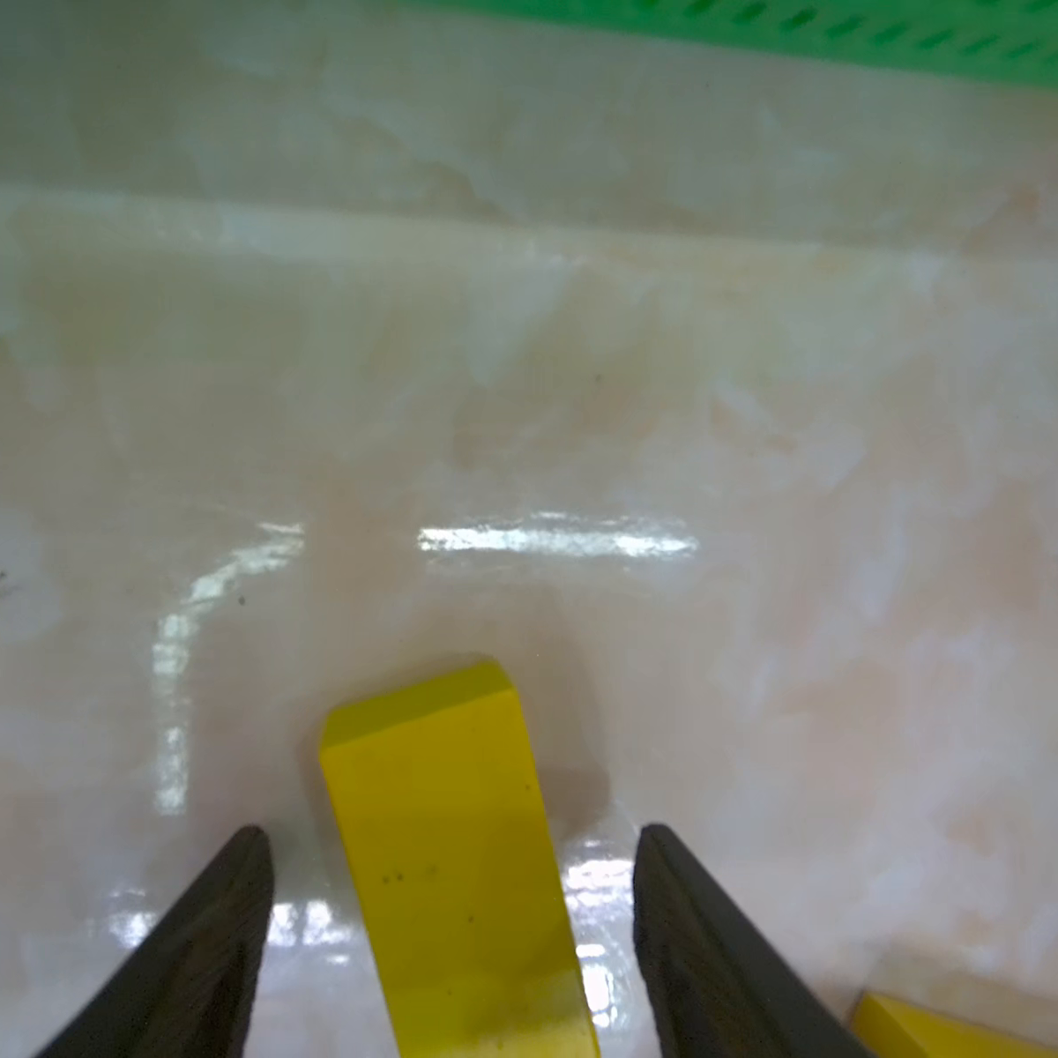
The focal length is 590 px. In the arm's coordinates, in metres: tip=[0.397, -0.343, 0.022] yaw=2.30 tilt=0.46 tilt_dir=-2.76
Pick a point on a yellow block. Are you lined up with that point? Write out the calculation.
Yellow block: pixel (428, 733)
Going straight down, the gripper lands at: (459, 853)
Gap right in the image ~ -0.005 m
Gap up in the image ~ 0.021 m
Image right, in the arm's axes = (cos(yaw), sin(yaw)) = (cos(2.30), sin(2.30)) = (-0.666, 0.746)
Image up, in the arm's axes = (-sin(yaw), cos(yaw)) = (-0.746, -0.666)
Move = gap right * image right + gap up * image up = -0.005 * (-0.666, 0.746) + 0.021 * (-0.746, -0.666) = (-0.012, -0.018) m
Goal = tip + move = (0.397, -0.343) + (-0.012, -0.018) = (0.385, -0.361) m
Length of the move = sqrt((-0.012)**2 + (-0.018)**2) = 0.022 m
Lined up (within 0.02 m)? 0.022 >= 0.02, so no
